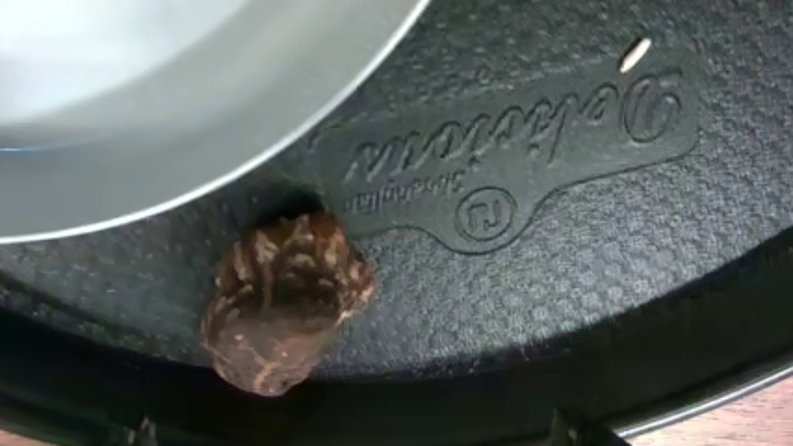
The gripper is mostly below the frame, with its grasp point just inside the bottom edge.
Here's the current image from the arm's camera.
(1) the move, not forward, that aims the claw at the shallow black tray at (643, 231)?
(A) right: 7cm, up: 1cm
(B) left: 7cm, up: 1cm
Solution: (A) right: 7cm, up: 1cm
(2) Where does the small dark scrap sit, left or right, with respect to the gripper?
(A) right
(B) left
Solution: (B) left
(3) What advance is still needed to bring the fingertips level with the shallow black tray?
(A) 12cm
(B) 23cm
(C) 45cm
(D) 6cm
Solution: (D) 6cm
